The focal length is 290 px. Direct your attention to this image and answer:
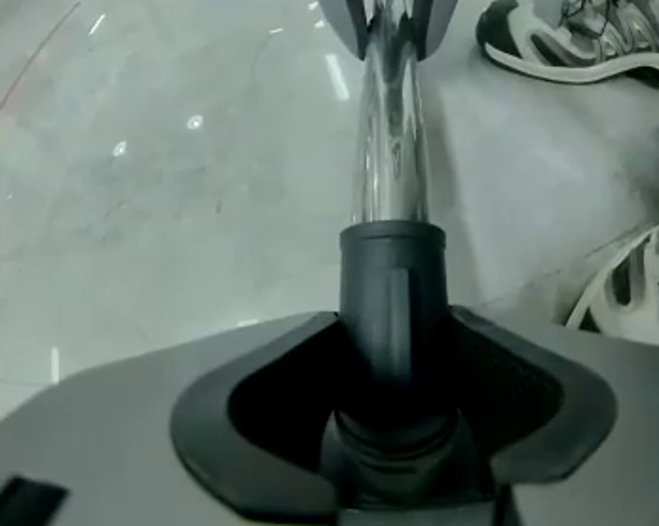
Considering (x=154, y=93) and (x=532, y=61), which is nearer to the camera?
(x=532, y=61)

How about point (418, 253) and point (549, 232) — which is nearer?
point (418, 253)

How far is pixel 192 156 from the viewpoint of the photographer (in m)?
0.211

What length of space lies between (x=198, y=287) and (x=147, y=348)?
5.2cm

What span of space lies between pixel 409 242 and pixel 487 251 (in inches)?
3.40

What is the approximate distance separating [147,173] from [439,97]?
9.70 inches

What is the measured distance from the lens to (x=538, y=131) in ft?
0.537

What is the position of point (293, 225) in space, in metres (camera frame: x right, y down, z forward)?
(-0.023, -0.023, 0.180)

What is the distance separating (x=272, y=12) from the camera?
25.9 centimetres

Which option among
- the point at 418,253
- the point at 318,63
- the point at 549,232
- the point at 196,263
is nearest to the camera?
the point at 418,253

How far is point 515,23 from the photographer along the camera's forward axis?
15.1cm

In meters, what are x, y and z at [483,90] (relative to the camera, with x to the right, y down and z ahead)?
(0.125, -0.137, 0.182)

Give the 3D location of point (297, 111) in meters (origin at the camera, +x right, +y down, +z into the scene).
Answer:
(-0.029, -0.117, 0.206)

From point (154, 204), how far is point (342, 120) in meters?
0.156

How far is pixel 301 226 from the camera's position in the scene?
0.179 metres

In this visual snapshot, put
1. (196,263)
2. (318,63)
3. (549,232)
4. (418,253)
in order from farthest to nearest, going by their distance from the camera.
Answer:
(318,63)
(196,263)
(549,232)
(418,253)

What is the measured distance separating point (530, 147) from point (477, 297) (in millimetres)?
119

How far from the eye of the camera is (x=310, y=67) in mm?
218

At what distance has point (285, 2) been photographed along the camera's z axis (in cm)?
26.1

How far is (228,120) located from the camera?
21.6 cm

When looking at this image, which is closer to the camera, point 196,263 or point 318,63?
point 196,263

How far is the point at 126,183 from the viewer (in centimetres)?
21.8

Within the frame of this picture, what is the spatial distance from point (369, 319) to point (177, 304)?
0.440ft
